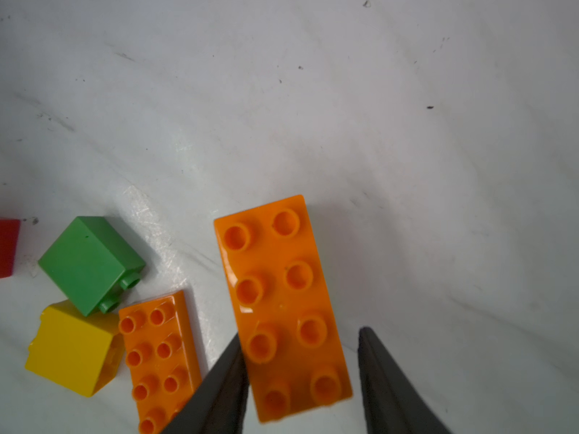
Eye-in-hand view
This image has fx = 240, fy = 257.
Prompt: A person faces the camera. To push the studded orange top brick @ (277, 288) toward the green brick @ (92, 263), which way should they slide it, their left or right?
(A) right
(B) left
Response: (A) right

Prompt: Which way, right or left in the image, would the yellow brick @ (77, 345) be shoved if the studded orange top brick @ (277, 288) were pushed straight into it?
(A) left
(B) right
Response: (A) left

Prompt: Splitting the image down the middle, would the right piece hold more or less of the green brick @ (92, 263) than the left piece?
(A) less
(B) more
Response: (A) less

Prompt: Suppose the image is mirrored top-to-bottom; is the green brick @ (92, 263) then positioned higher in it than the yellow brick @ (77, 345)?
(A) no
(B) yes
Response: (A) no

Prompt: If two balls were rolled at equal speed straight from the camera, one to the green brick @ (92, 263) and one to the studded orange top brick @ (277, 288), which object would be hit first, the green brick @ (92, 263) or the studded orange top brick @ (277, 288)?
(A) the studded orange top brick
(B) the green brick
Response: (A) the studded orange top brick

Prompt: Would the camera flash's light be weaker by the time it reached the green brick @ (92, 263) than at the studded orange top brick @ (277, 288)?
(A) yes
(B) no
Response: (A) yes

